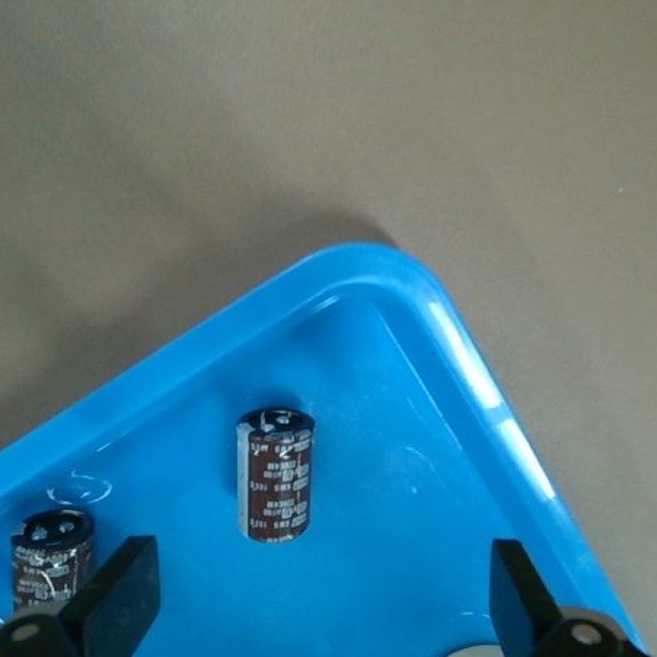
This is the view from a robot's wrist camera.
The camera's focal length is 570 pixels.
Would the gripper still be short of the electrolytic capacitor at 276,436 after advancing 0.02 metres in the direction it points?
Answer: yes
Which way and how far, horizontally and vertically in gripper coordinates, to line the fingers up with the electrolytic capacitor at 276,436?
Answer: 0.021 metres left and 0.029 metres up
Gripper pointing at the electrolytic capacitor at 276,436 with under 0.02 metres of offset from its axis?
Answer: no
